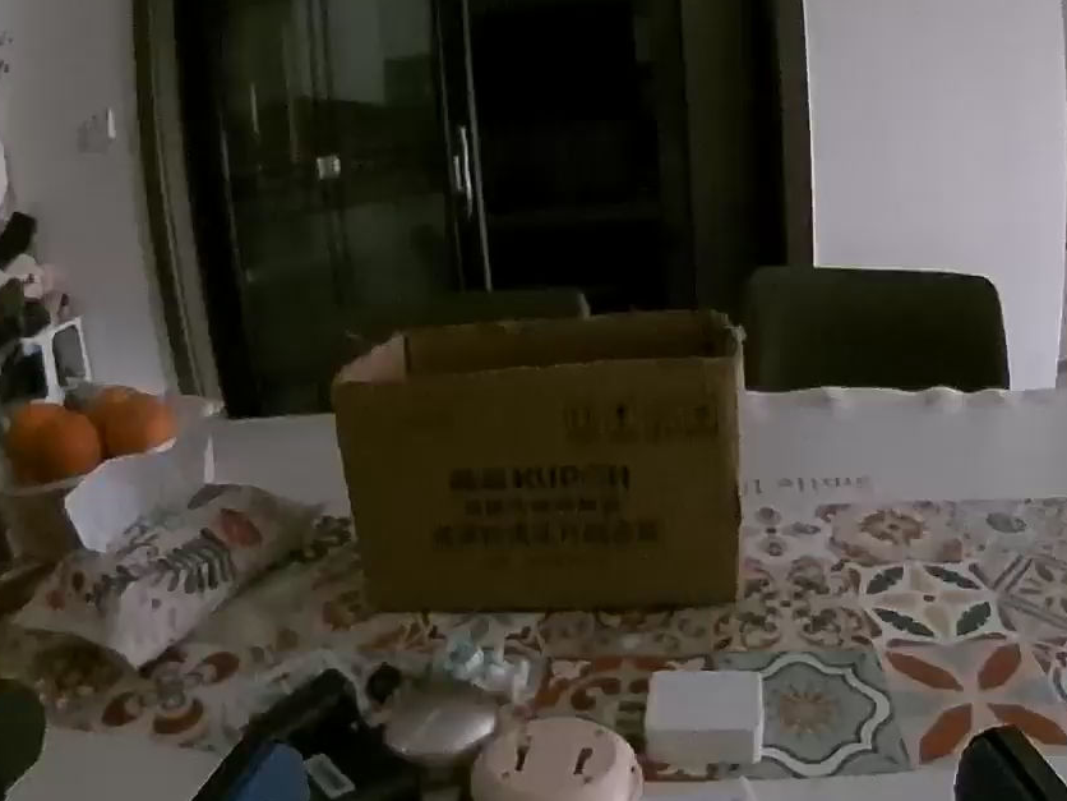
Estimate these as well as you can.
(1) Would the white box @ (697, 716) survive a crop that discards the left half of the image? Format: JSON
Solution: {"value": "yes"}
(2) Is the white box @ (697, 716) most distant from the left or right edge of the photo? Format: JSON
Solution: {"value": "left"}
